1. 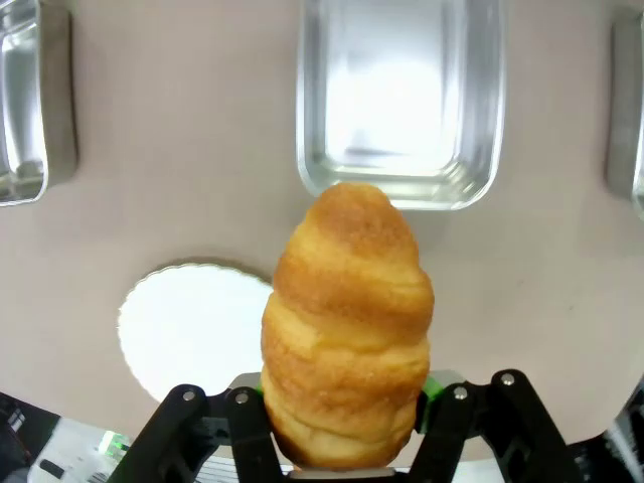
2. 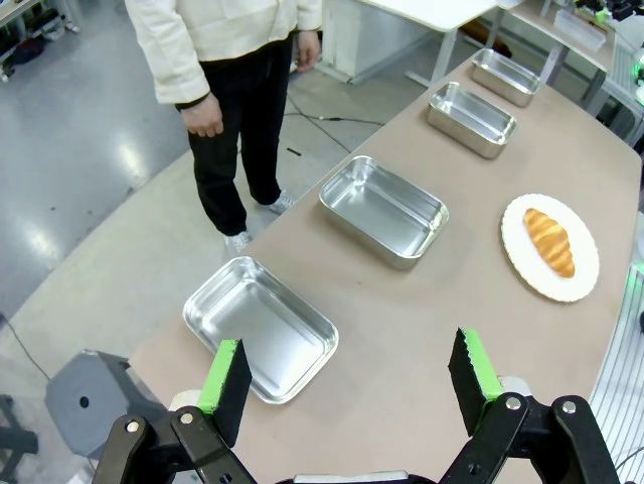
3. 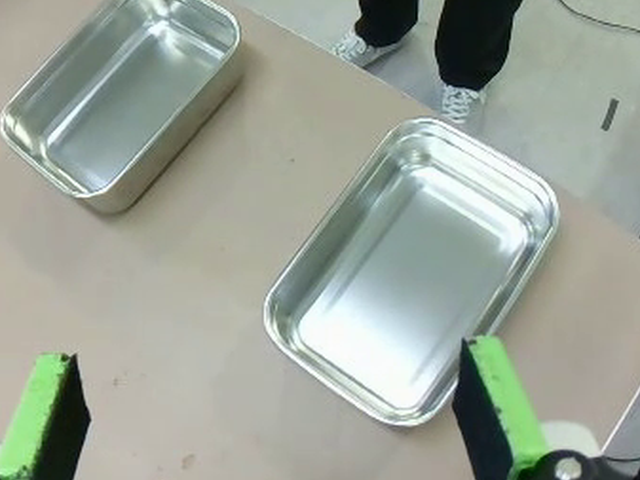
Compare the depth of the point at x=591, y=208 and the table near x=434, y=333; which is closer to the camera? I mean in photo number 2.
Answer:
the table near x=434, y=333
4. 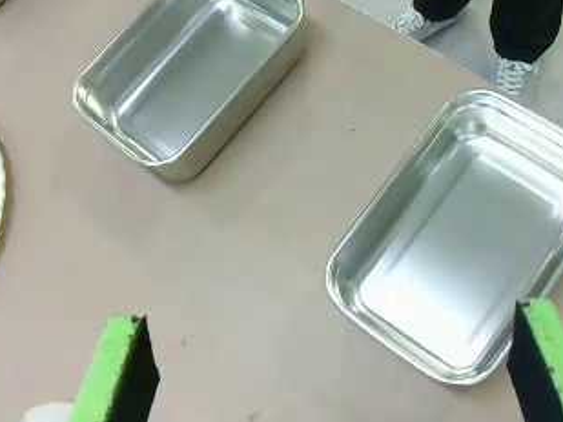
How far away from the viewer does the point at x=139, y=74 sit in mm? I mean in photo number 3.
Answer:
552 mm or so.
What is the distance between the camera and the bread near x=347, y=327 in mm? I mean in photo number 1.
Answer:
Around 92 mm.
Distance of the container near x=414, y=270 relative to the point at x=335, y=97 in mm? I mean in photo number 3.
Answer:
They're about 151 mm apart.
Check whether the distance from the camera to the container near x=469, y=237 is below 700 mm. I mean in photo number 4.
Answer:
yep
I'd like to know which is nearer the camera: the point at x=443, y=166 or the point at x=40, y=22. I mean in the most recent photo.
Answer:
The point at x=443, y=166 is closest.
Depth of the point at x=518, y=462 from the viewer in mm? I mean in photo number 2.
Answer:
About 403 mm from the camera.
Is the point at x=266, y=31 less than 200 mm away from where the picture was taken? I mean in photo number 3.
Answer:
nope
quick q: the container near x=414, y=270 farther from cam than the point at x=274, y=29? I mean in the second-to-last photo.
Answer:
nope
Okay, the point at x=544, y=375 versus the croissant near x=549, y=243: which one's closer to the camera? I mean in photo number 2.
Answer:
The point at x=544, y=375 is nearer the lens.
